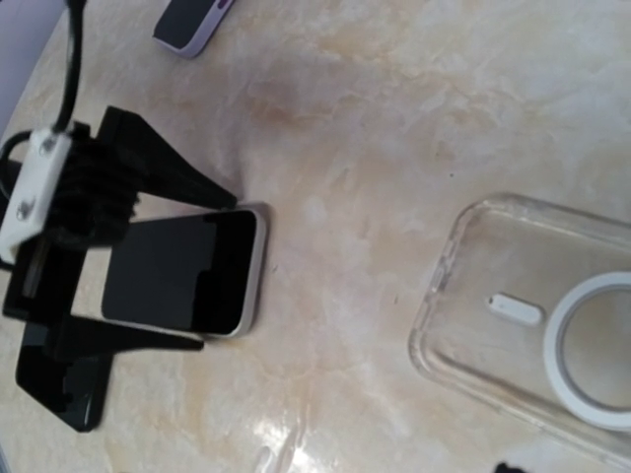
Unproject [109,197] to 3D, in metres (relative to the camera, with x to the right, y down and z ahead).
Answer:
(-0.068, -0.013, 0.164)

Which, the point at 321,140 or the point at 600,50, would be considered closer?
the point at 600,50

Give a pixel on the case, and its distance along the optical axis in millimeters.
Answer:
(553,325), 176 millimeters

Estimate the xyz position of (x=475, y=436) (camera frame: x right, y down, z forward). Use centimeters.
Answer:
(6.4, 7.7, 18.3)

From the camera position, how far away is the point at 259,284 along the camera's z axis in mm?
268

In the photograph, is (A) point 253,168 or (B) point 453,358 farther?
(A) point 253,168

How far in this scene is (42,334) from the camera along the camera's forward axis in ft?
1.280

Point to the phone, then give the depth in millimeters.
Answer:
[181,270], 297 millimeters

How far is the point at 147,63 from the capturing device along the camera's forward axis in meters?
0.412

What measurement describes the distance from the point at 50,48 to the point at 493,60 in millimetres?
590

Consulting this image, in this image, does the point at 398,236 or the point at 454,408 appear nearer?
the point at 454,408

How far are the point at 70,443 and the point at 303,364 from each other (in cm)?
22.6

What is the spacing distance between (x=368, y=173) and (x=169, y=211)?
6.03 inches

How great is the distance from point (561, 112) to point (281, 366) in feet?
0.573

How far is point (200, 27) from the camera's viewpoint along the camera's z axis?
0.351 m

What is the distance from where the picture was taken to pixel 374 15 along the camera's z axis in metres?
0.270

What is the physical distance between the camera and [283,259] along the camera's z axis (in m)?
0.263

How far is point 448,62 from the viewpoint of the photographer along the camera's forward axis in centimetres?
23.3

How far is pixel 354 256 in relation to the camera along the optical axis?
0.779ft
